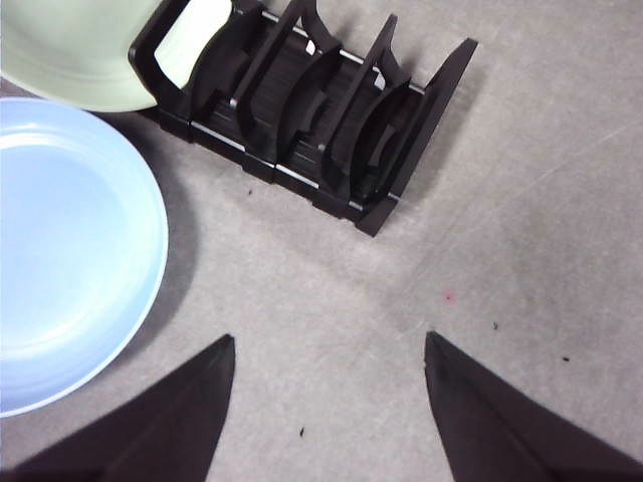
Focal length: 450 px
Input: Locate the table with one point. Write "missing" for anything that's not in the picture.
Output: 521,200
